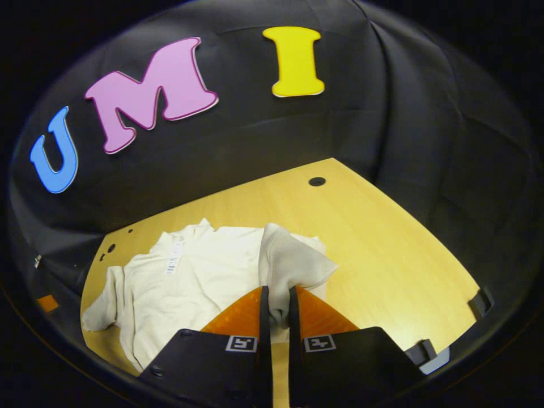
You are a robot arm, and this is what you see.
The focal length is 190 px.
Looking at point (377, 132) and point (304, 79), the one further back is point (377, 132).
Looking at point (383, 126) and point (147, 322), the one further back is point (383, 126).
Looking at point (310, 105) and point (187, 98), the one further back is point (310, 105).
